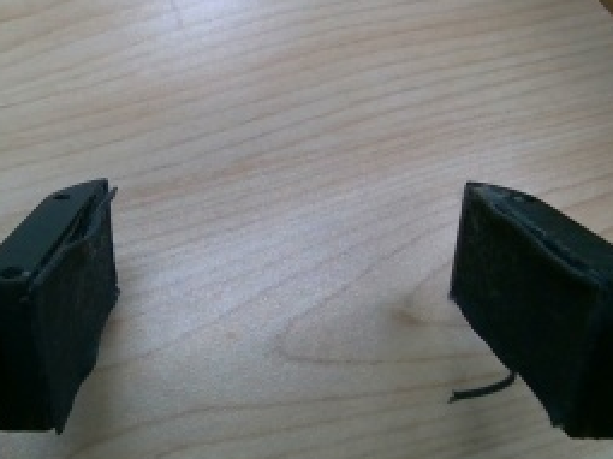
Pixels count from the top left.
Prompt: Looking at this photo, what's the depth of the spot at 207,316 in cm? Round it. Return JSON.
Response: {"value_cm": 11}

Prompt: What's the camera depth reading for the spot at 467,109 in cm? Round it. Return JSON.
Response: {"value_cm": 15}

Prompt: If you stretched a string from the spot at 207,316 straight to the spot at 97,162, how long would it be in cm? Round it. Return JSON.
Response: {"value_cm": 5}

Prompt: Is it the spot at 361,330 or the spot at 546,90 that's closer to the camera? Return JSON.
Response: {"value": "spot at 361,330"}

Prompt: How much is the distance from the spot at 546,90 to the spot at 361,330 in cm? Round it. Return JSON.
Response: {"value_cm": 9}

